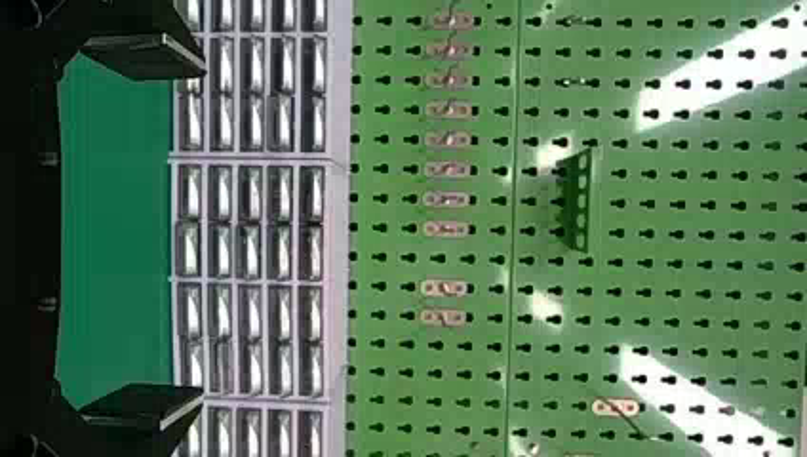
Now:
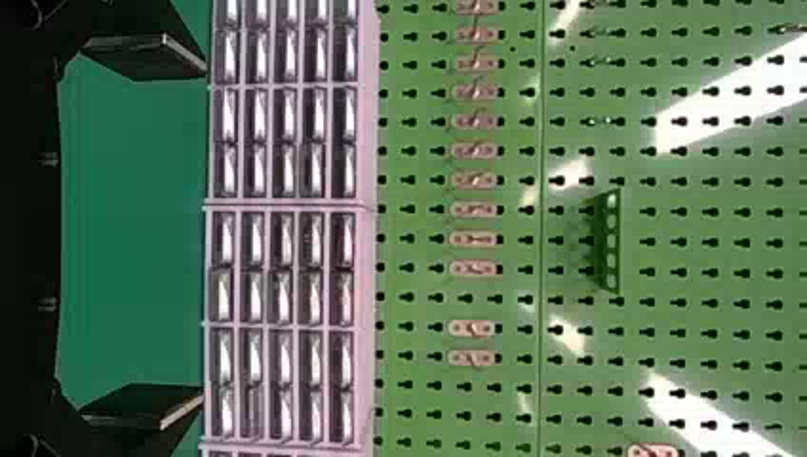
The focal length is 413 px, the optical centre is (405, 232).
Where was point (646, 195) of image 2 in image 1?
[619, 157]
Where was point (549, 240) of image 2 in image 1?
[521, 202]
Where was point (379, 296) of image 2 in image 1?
[352, 255]
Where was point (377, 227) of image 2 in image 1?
[350, 186]
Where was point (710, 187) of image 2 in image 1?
[680, 150]
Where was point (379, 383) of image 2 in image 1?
[352, 342]
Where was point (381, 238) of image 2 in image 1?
[354, 198]
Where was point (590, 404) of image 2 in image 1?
[558, 362]
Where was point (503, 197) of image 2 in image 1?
[476, 157]
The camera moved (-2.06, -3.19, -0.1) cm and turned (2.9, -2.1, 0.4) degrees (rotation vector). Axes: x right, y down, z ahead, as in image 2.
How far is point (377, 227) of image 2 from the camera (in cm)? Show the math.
Match in image 1: (350, 186)
Lens distortion: small
Corrected for the turn = (350, 186) rotated by (-2.9, 2.1, -0.4) degrees = (365, 208)
Parallax in y = 208 - 227 = -19 px
Pixels from centre = 208 - 232 = -24 px
Depth = (focal length × move down - pixels from centre × move ahead) / parallax = (413 × (-3.19) - (-24) × (-0.1)) / (-19) = (-1317.47 - 2.4) / (-19) = -1319.87 / (-19) = 69.5 cm
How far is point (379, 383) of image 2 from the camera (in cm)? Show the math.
Match in image 1: (352, 342)
Lens distortion: small
Corrected for the turn = (352, 342) rotated by (-2.9, 2.1, -0.4) degrees = (367, 365)
Parallax in y = 365 - 383 = -18 px
Pixels from centre = 365 - 232 = 133 px
Depth = (focal length × move down - pixels from centre × move ahead) / parallax = (413 × (-3.19) - 133 × (-0.1)) / (-18) = (-1317.47 - (-13.3)) / (-18) = -1304.17 / (-18) = 72.5 cm
